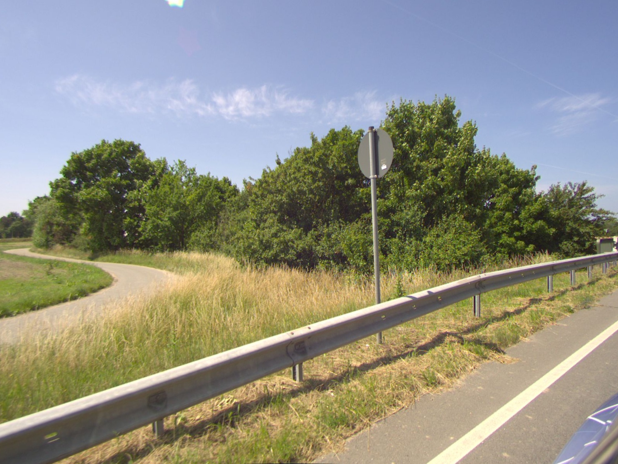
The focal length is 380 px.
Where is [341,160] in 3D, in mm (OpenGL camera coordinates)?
(1511, 3203, -17927)

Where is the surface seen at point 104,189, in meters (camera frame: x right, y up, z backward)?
(-18.69, 3.75, -34.24)

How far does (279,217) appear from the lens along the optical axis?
20.7 m

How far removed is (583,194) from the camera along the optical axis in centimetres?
2992

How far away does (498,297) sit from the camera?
27.8 feet

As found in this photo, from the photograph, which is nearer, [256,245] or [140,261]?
[256,245]

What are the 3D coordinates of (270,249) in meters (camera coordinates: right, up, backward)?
(-1.64, -0.73, -16.33)

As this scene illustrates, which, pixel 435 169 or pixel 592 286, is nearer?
pixel 592 286

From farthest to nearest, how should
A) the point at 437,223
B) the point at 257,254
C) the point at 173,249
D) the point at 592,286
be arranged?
the point at 173,249, the point at 437,223, the point at 257,254, the point at 592,286

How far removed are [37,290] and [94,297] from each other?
3.59 meters

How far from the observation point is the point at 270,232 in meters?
17.7

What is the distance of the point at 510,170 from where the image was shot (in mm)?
28947

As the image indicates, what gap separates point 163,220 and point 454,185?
921 inches

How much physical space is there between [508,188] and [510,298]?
77.4ft

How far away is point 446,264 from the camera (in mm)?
14514

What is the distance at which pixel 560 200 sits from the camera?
3096cm

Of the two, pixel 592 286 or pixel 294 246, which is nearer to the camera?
pixel 592 286

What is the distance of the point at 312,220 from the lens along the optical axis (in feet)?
64.0

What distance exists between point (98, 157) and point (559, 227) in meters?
40.8

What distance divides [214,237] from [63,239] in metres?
28.1

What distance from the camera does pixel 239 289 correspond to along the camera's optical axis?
997 cm

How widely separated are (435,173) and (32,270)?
87.9ft

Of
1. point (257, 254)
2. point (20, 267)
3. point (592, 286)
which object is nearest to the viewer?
point (592, 286)
